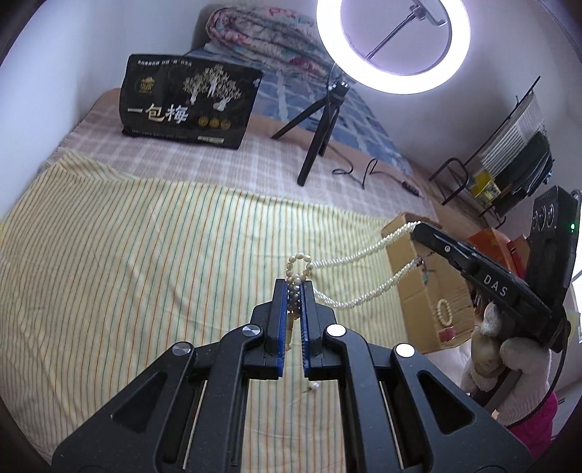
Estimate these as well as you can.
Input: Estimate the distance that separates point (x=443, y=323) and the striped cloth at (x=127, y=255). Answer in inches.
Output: roughly 20.6 in
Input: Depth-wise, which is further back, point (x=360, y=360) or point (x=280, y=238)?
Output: point (x=280, y=238)
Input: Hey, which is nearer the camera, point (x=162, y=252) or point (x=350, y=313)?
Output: point (x=162, y=252)
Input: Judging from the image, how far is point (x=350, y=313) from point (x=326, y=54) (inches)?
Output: roughly 41.4 in
